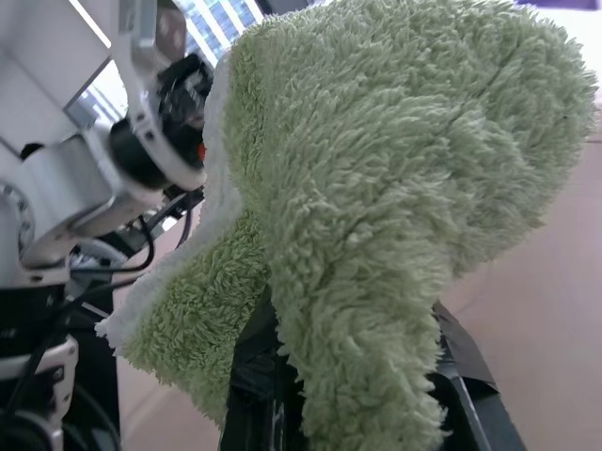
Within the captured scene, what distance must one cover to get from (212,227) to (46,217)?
15.8 cm

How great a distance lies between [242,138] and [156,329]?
54 mm

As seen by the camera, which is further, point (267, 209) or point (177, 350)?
point (177, 350)

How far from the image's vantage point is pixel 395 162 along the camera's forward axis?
5.9 centimetres

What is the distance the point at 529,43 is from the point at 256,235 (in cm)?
6.7

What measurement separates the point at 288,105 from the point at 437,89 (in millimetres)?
27

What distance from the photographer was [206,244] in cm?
9.6

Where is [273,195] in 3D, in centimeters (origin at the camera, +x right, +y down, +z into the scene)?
(-0.4, -0.5, 6.5)

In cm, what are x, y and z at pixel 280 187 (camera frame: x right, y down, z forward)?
(-0.3, -0.7, 6.4)

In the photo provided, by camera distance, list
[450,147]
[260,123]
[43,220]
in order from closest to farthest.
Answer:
[450,147] < [260,123] < [43,220]

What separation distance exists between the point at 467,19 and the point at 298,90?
32 mm

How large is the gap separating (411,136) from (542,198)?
25 millimetres

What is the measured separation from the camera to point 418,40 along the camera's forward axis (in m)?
0.066

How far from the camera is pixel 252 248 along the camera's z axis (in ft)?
0.304

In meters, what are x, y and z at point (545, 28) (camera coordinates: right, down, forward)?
(0.042, -0.034, 0.062)

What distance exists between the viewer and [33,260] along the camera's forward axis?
0.705ft

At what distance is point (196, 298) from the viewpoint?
92mm

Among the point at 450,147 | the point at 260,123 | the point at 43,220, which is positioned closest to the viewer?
the point at 450,147

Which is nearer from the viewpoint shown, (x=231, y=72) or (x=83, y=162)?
(x=231, y=72)

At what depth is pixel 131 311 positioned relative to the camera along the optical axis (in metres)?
0.105

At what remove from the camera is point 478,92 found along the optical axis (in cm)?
6.3

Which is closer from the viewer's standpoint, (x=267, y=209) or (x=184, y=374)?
(x=267, y=209)

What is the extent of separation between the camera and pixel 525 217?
62 millimetres
